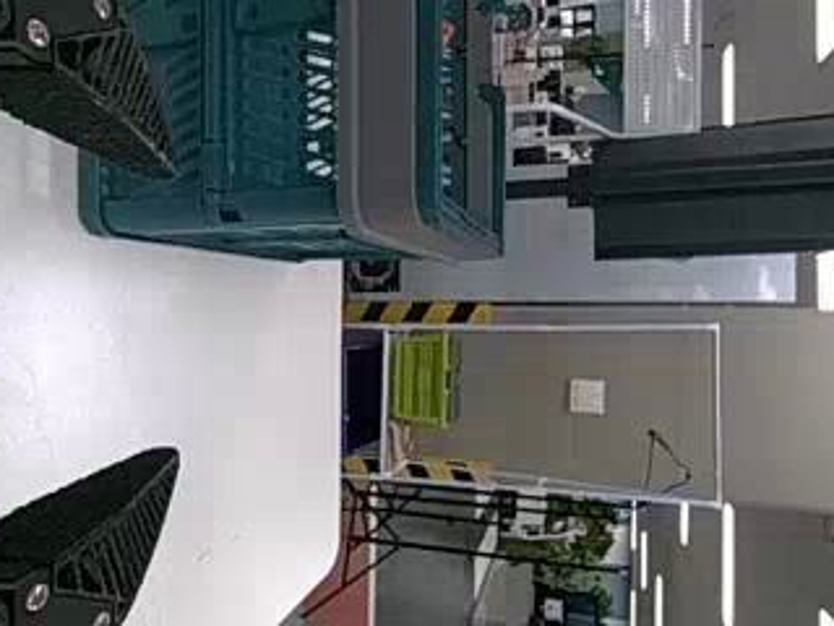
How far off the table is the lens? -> roughly 319 mm
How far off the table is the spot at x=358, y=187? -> roughly 202 mm
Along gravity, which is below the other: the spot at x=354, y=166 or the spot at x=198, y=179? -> the spot at x=198, y=179
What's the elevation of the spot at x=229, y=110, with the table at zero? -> roughly 113 mm
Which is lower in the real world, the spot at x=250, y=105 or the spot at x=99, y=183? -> the spot at x=99, y=183
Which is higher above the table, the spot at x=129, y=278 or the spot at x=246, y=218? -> the spot at x=246, y=218
